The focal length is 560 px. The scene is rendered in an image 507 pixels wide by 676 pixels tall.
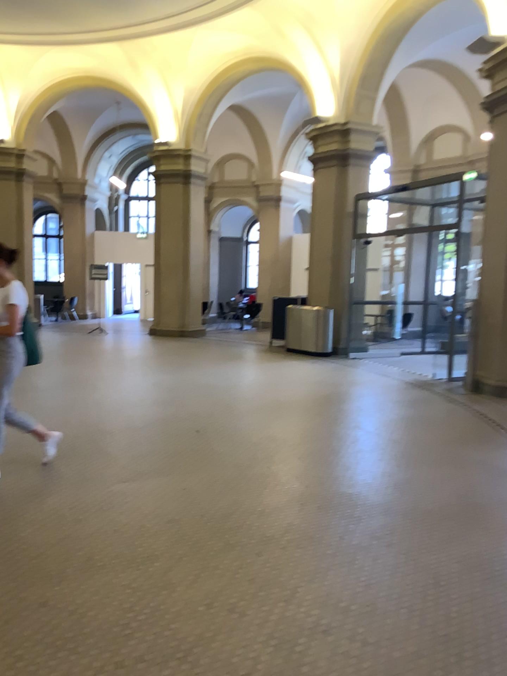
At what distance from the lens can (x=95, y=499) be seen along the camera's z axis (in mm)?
3807

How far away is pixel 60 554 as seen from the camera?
10.0 ft

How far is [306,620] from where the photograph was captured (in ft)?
8.32

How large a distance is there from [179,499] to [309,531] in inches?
37.5

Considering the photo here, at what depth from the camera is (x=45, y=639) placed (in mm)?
2357

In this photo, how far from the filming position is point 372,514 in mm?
3701

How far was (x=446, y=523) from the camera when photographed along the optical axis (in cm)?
363

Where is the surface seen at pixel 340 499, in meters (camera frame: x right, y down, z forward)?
(0.62, 1.19, 3.94)

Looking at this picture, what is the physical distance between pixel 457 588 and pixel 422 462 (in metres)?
1.97

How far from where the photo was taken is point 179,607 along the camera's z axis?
8.57 feet

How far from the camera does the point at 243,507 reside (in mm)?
3748

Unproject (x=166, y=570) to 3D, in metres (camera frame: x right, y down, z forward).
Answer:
(-0.45, 1.26, 2.93)

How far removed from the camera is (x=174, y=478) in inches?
166

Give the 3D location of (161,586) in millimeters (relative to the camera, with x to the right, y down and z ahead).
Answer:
(-456, 1275, 2781)
